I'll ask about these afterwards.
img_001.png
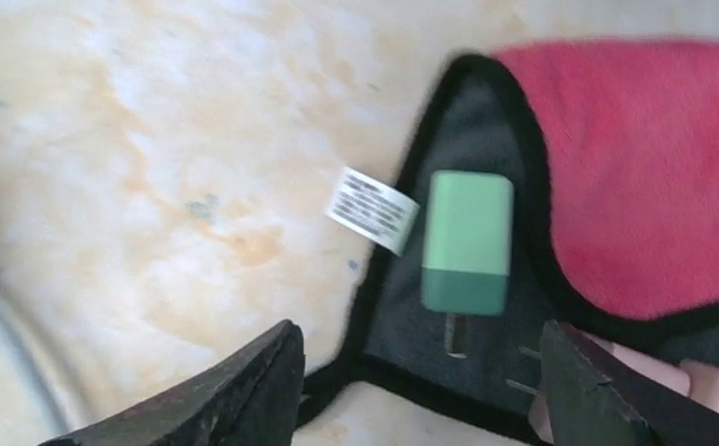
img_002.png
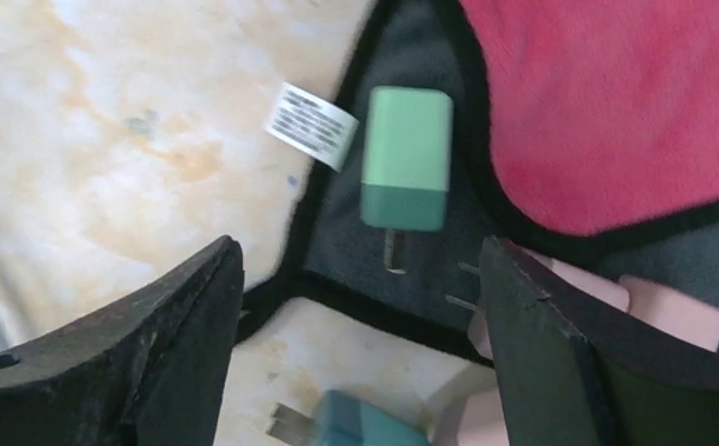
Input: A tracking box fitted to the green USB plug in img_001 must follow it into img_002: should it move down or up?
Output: up
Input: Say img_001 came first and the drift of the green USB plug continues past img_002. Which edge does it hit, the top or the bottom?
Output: the top
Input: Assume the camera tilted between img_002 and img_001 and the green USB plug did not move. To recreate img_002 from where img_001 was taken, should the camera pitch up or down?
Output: down
